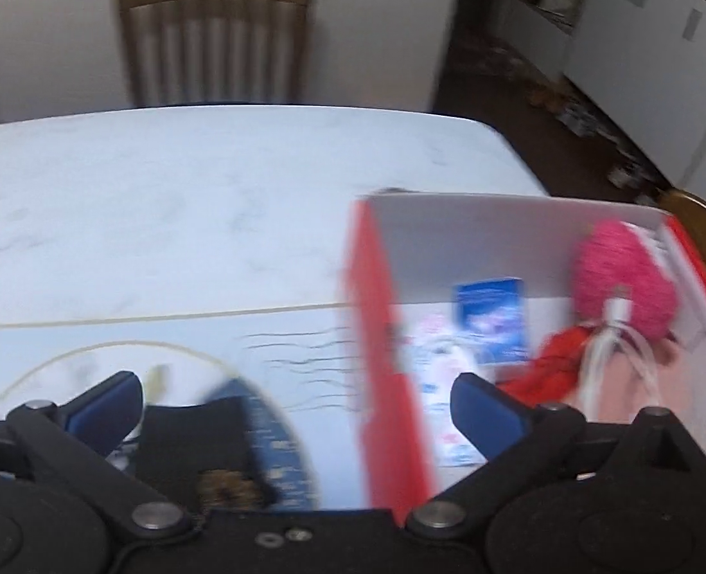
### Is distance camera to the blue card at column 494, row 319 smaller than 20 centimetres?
No

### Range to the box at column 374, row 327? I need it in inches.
10 inches

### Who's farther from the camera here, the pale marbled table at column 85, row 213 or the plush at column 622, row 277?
The pale marbled table

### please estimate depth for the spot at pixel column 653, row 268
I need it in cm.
28 centimetres

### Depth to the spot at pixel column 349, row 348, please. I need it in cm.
34 centimetres

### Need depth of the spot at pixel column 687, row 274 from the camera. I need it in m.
0.32 metres

